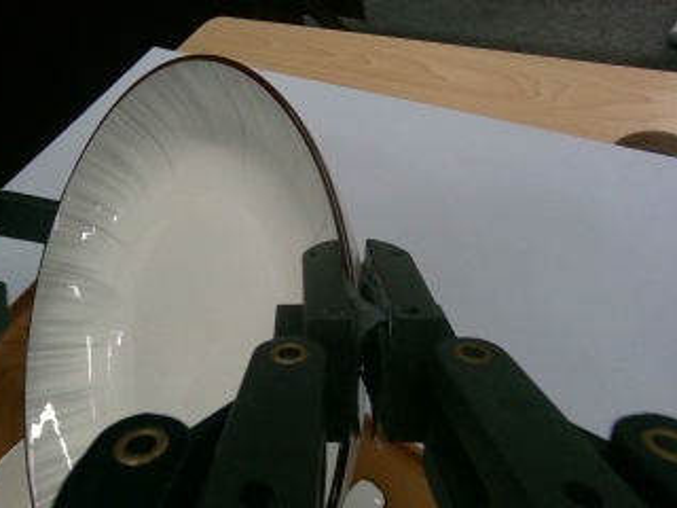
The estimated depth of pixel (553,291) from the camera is 26.2 cm.
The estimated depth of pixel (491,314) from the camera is 26.3 cm.
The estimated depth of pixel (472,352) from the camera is 7.2 cm.
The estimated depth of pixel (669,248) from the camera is 25.7 cm.
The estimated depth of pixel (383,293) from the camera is 8.6 cm.
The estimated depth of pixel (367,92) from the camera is 40.3 cm.
